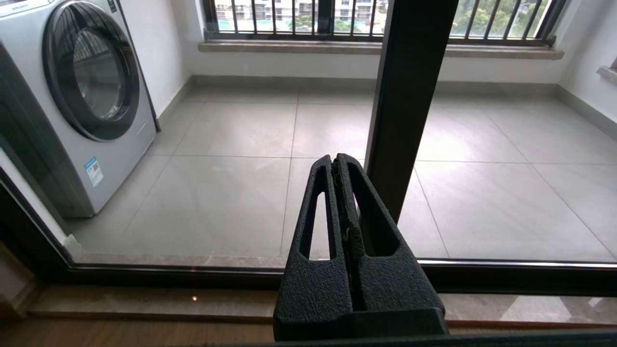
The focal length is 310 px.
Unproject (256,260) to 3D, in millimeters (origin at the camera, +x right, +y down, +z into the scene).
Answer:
(-181, 295, 1049)

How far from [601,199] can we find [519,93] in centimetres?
95.9

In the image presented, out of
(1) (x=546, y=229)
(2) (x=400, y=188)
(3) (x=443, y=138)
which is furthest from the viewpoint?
(3) (x=443, y=138)

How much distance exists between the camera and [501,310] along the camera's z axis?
3.138ft

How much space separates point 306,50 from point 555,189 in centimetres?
148.2

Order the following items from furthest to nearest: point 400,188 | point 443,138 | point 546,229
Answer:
point 443,138 > point 546,229 > point 400,188

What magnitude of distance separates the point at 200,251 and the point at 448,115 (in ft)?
5.03

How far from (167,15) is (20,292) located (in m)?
1.47

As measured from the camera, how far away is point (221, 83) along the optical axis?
6.609ft

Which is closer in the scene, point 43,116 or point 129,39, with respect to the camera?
point 43,116

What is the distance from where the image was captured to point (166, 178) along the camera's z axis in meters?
1.36

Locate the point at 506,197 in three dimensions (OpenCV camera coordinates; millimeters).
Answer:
(824, 107, 1304)

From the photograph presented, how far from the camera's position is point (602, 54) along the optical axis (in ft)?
5.78

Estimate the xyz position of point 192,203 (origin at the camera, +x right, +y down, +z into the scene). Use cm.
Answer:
(-47.1, 12.3, 125.2)

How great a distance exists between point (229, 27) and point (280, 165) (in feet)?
3.54

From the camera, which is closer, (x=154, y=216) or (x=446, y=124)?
(x=154, y=216)

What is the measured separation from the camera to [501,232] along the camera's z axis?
1178mm

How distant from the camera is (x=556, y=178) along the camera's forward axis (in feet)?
4.51

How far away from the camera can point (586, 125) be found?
1676 mm

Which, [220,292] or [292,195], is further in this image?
[292,195]

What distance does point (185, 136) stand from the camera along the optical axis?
1604 mm

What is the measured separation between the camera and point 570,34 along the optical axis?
6.184 ft

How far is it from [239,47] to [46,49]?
116.2cm
